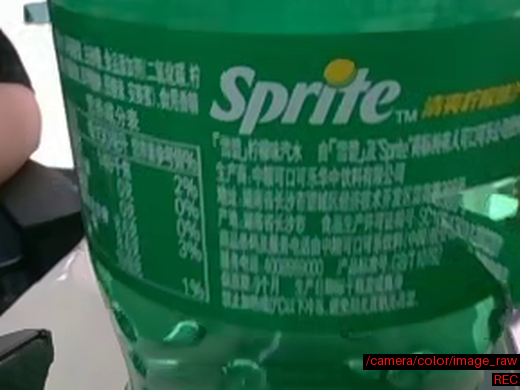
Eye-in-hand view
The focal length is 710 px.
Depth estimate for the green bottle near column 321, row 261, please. roughly 2.9 inches
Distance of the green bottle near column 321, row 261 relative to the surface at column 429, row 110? roughly 0.7 inches
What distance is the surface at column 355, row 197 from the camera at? roughly 2.8 inches
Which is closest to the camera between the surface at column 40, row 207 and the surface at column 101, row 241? the surface at column 101, row 241
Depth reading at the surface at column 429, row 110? roughly 2.7 inches
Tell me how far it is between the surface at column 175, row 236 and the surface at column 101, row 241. roughly 0.5 inches
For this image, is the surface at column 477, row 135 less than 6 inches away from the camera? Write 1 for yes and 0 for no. 1
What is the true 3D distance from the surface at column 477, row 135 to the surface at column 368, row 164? roughly 0.5 inches
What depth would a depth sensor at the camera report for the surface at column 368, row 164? roughly 2.8 inches
